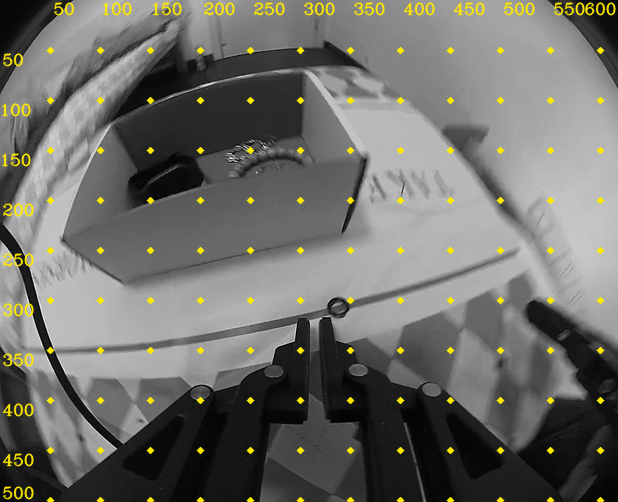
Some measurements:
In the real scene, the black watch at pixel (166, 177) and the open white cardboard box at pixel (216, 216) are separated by 8 centimeters, point to point.
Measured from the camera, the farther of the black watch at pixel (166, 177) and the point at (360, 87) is the point at (360, 87).
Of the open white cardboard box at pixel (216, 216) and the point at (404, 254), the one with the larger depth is the point at (404, 254).
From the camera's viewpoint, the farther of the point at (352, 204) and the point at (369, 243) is the point at (369, 243).
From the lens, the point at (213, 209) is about 11 centimeters away.
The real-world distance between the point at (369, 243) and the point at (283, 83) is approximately 15 centimeters.
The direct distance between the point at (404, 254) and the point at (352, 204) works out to 6 centimeters.
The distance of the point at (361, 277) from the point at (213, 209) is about 11 centimeters.
